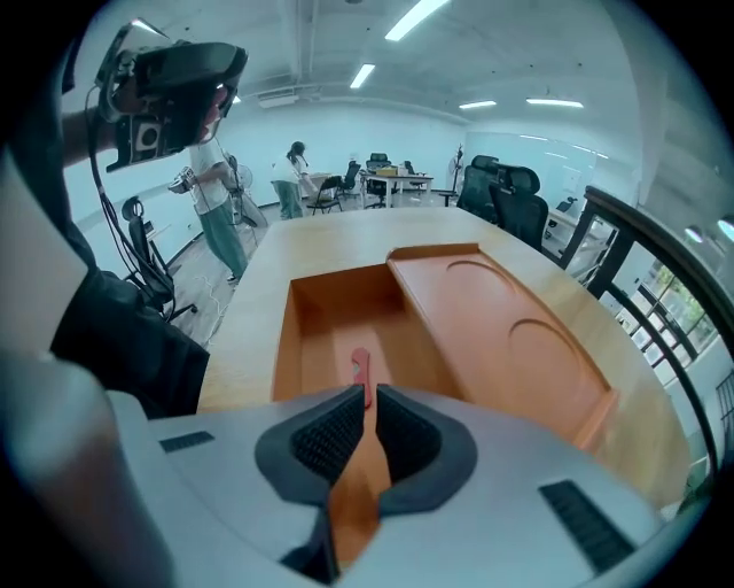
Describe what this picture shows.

A gripper reaches over an open orange-brown box holding a small red object on a wooden table, with people, desks and chairs in a bright office behind.

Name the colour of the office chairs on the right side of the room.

Black.

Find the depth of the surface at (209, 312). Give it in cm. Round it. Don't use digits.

One hundred thirty-two centimetres.

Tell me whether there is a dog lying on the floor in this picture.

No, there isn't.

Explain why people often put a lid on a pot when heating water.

A lid traps heat and steam, so the water boils faster and uses less energy.

